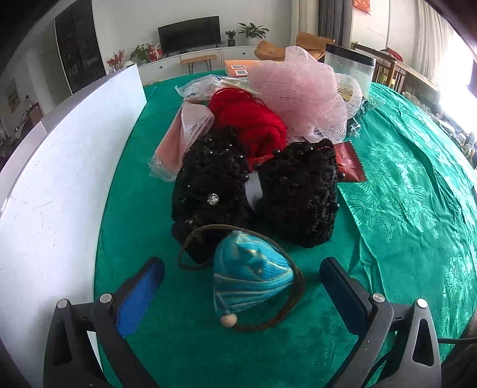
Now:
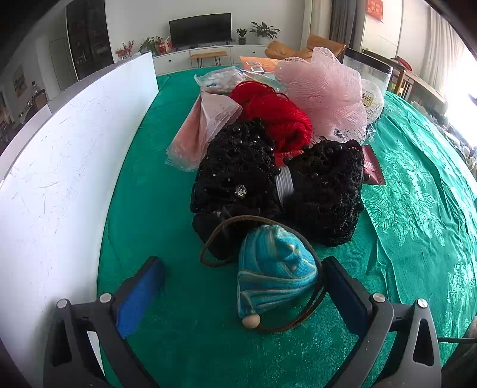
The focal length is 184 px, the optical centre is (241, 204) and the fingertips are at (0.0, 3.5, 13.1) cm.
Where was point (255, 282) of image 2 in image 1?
[226, 284]
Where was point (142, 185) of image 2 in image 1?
[130, 197]
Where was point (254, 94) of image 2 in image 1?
[227, 102]
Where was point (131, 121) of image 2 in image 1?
[119, 136]
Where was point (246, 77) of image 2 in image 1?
[225, 83]
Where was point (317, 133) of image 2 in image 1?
[296, 134]
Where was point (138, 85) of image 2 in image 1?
[124, 100]
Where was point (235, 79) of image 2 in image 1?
[214, 87]
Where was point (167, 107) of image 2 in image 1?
[154, 118]
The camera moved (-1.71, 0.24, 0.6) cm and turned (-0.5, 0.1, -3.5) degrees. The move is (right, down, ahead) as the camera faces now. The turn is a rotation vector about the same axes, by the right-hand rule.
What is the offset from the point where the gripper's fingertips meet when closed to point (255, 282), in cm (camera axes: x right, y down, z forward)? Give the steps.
In image 1: (226, 284)
Lens distortion: too large to triangulate
Estimated depth ≈ 7.8 cm
Right of the camera ≈ 0.7 cm
Down from the camera ≈ 3.5 cm
From the fingertips = (right, down, depth) - fingertips = (0.7, 3.5, 7.8) - (0.0, 3.5, 13.1) = (0.7, 0.0, -5.3) cm
Between the fingers? no
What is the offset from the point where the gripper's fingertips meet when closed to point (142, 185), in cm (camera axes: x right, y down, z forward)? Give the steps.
In image 1: (130, 197)
Lens distortion: too large to triangulate
Estimated depth ≈ 14.6 cm
Right of the camera ≈ -8.8 cm
Down from the camera ≈ -1.7 cm
From the fingertips = (right, down, depth) - fingertips = (-8.8, -1.7, 14.6) - (0.0, 3.5, 13.1) = (-8.8, -5.2, 1.5) cm
Between the fingers? no
